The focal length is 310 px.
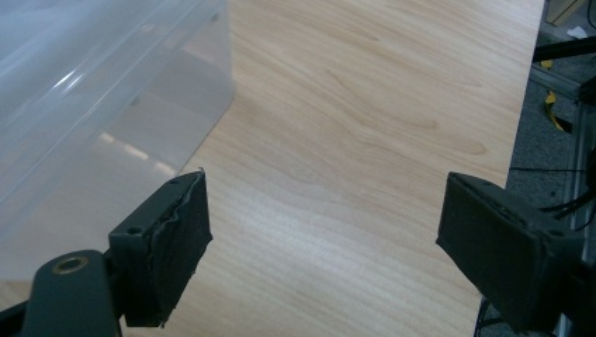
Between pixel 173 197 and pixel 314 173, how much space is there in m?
0.142

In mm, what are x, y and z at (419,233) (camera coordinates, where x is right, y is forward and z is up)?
(82, 206, -44)

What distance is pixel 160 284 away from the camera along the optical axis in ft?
0.227

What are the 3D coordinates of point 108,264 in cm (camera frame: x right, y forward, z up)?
(-4.1, 6.6, -2.1)

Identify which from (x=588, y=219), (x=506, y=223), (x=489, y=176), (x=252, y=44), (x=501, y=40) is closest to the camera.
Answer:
(x=506, y=223)

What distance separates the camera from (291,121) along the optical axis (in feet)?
0.751

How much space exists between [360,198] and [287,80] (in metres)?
0.109

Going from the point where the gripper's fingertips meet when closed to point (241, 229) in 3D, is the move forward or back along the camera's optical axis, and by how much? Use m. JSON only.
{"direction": "forward", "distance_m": 0.081}

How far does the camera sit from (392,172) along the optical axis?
222 mm

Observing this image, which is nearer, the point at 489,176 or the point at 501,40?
the point at 489,176

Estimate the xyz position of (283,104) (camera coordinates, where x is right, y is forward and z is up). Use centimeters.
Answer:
(-1.1, 23.4, 4.9)

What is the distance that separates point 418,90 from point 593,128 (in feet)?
4.662

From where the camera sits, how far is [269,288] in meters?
0.182

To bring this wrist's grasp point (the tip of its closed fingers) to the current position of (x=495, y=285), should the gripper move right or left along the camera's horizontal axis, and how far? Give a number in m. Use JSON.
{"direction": "right", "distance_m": 0.040}

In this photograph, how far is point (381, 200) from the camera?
0.212 meters

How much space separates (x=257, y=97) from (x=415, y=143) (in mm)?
126

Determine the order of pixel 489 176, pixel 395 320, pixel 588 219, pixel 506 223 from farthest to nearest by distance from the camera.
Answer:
pixel 588 219 → pixel 489 176 → pixel 395 320 → pixel 506 223

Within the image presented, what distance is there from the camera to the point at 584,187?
1089mm

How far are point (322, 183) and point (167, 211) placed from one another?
0.146 metres

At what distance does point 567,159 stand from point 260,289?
1.396 m

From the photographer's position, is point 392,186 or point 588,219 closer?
point 392,186

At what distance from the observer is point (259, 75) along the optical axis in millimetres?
243

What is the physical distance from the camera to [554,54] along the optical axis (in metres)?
1.010

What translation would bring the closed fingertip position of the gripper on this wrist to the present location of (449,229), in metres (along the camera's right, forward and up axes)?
(0.037, -0.021, -0.012)

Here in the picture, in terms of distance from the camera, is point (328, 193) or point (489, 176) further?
point (489, 176)

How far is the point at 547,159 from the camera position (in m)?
1.117

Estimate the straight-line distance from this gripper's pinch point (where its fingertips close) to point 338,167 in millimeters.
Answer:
108
